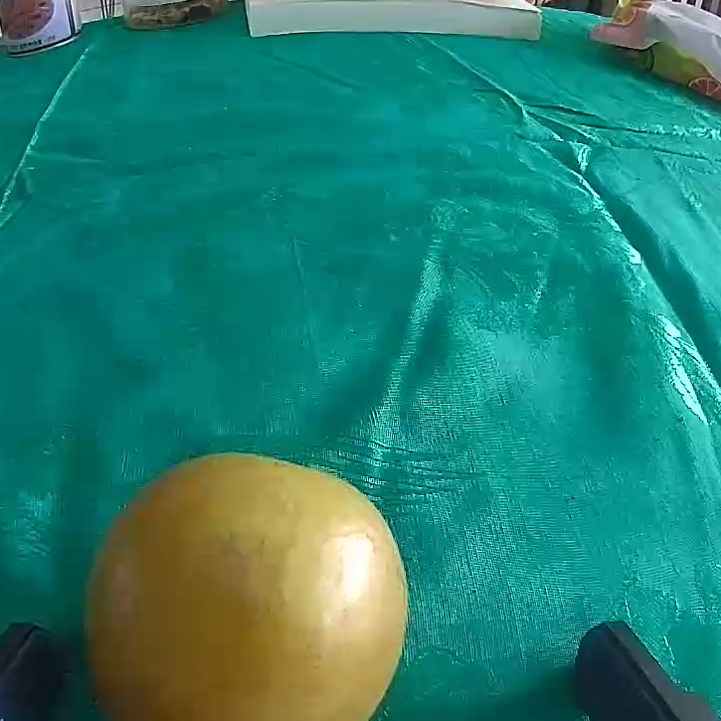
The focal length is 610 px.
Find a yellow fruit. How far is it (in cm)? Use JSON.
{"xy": [246, 614], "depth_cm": 8.0}
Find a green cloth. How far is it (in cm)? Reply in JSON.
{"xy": [611, 336], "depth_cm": 16.3}
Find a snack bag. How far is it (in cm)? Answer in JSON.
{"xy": [693, 49], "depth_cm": 28.9}
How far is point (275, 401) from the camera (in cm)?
14.9
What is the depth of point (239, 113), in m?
0.252
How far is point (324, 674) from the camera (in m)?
0.083
